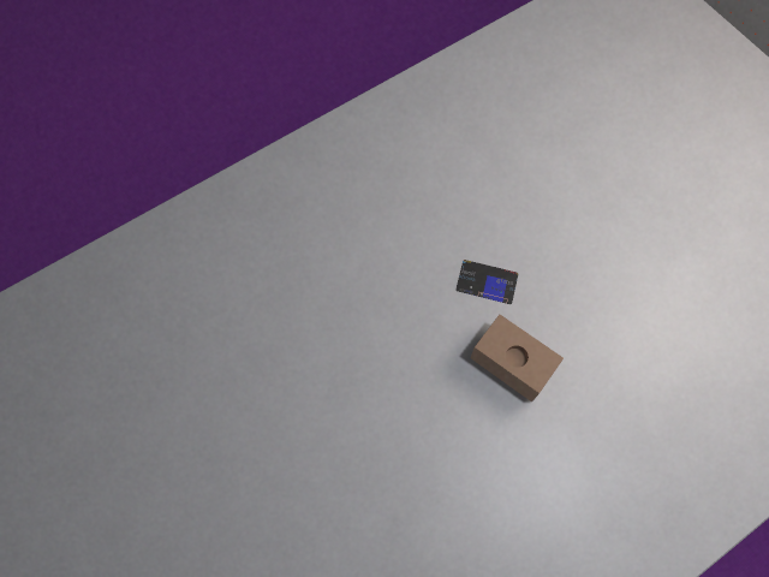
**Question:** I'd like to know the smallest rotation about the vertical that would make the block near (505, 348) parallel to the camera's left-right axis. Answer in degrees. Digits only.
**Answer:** 38

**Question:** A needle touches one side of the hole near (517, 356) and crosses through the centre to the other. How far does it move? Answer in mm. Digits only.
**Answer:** 31

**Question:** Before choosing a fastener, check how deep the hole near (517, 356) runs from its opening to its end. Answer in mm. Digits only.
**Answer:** 13

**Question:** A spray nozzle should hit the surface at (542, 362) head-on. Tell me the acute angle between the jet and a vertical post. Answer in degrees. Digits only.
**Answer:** 0

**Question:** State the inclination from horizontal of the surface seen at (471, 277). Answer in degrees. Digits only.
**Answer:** 0

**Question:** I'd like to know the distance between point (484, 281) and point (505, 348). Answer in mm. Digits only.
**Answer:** 131

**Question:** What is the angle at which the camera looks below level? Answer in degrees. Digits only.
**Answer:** 67

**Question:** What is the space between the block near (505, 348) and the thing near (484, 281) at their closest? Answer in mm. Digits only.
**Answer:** 39

